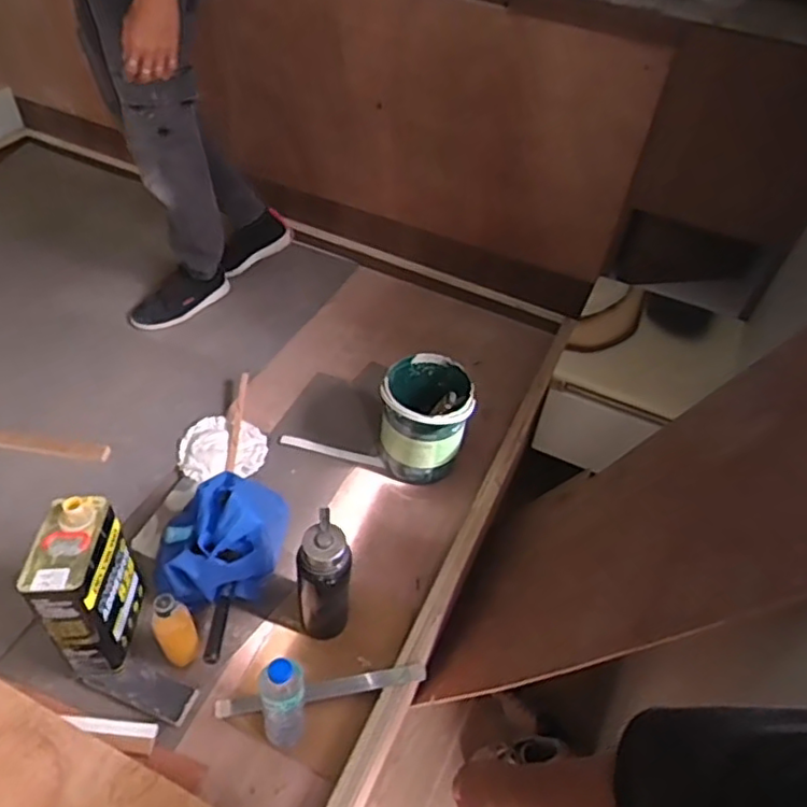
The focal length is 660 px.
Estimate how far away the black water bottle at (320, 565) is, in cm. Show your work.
Endpoints: (324, 506), (323, 640)
True size: about 21.3 cm
Size in pixels = sqrt((324 - 323)^2 + (640 - 506)^2) = 134 px
Distance from the camera = focal length * true size / size in pixels = 660 * 21.3 / 134 = 104.9 cm
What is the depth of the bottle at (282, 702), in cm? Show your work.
Endpoints: (281, 656), (281, 749)
True size: about 13.4 cm
Size in pixels = 749 - 656 = 93 px
Distance from the camera = focal length * true size / size in pixels = 660 * 13.4 / 93 = 95.1 cm
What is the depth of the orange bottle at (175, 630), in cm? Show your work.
Endpoints: (162, 593), (188, 666)
True size: about 11.9 cm
Size in pixels = sqrt((188 - 162)^2 + (666 - 593)^2) = 77 px
Distance from the camera = focal length * true size / size in pixels = 660 * 11.9 / 77 = 102.0 cm
